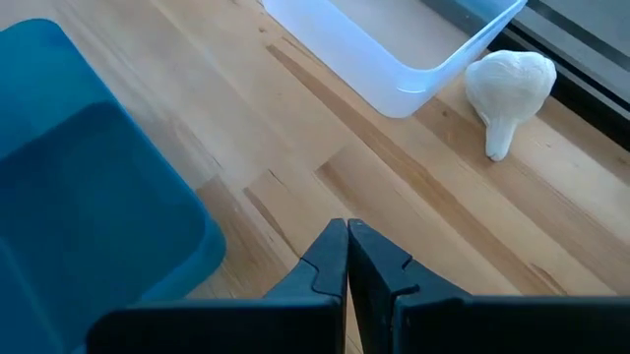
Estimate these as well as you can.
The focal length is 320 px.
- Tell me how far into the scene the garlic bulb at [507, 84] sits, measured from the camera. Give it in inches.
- 8.0 in, roughly.
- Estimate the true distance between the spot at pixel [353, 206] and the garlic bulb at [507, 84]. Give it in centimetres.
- About 12.6 cm.
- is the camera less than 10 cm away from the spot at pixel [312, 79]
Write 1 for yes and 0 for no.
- 0
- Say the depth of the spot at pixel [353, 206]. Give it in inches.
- The camera is 8.6 in from the spot at pixel [353, 206].
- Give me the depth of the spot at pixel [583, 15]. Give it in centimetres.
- It's 27.0 cm away.
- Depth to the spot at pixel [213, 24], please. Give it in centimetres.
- The depth is 27.7 cm.
